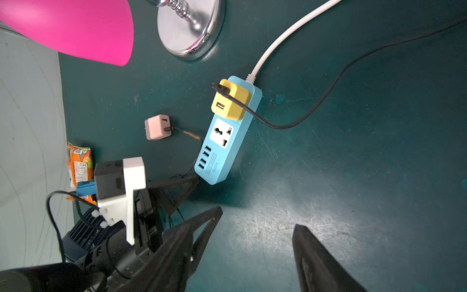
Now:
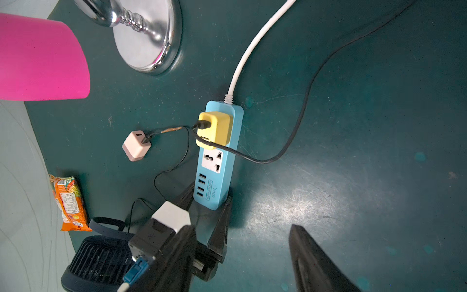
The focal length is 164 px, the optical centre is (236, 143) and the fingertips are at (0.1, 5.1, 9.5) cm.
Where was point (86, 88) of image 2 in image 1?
[127, 55]
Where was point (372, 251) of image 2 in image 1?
[396, 284]
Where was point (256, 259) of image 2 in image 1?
[259, 266]
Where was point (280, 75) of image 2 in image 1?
[317, 75]
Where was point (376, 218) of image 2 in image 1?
[405, 246]
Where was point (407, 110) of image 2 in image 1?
[458, 131]
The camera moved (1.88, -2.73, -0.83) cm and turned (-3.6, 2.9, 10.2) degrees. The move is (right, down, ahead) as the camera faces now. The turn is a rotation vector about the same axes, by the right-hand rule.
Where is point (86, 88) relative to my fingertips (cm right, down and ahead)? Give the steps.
Match in image 1: (127, 55)
Lens distortion: small, but non-square pixels can throw off triangulation
Depth ~ 20.3 cm
Right of the camera ~ -18.7 cm
Down from the camera ~ -6.3 cm
From the fingertips = (right, down, depth) - fingertips = (-18.7, -6.3, 20.3) - (0.1, 5.1, 9.5) = (-18.8, -11.4, 10.8) cm
Between the fingers? no
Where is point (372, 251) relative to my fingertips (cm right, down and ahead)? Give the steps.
Match in image 1: (396, 284)
Lens distortion: small
Corrected for the turn = (396, 284) rotated by (3.6, -2.9, -10.2) degrees = (393, 234)
Shift in x = 393 - 372 = 21 px
Pixels from centre = 393 - 236 = 157 px
Depth = (focal length * move right - pixels from centre * move ahead) / shift = (164 * 1.88 - 157 * (-0.83)) / 21 = (308.32 - (-130.31)) / 21 = 438.63 / 21 = 20.9 cm
Right of the camera ~ 17.4 cm
Down from the camera ~ 13.0 cm
From the fingertips = (right, down, depth) - fingertips = (17.4, 13.0, 20.9) - (0.1, 5.1, 9.5) = (17.3, 7.9, 11.4) cm
Between the fingers? no
